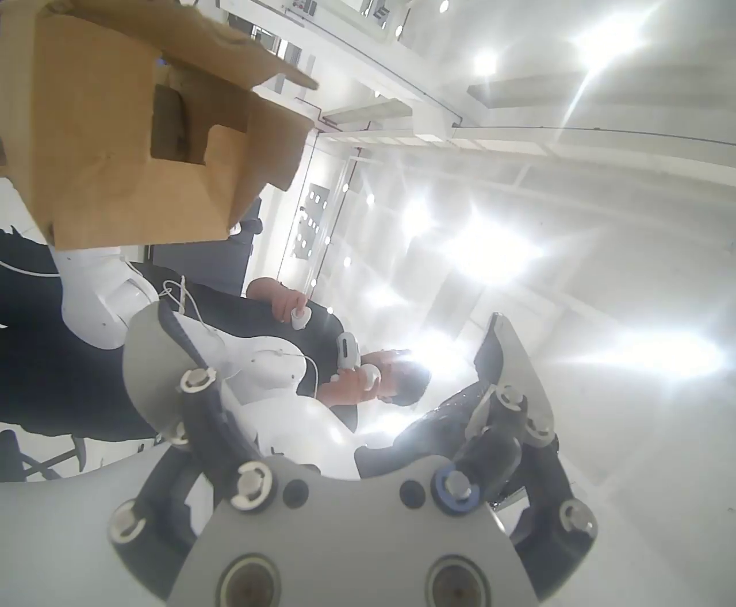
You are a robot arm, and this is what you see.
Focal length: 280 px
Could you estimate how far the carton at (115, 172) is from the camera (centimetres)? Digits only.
9.5
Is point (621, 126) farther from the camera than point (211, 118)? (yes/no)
Yes
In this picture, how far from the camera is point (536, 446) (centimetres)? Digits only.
7.6
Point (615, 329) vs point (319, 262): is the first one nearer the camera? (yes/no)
Yes
